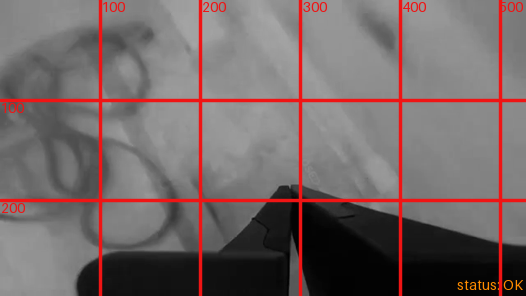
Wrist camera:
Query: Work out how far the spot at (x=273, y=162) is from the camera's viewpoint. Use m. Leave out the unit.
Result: 0.121
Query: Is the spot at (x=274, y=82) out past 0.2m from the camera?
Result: No
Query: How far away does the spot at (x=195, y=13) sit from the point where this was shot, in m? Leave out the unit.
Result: 0.142
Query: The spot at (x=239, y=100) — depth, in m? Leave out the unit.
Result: 0.129
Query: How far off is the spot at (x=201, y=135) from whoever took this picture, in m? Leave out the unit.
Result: 0.125
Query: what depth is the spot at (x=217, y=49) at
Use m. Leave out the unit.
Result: 0.136
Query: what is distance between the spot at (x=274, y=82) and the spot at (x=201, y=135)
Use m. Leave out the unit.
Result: 0.044
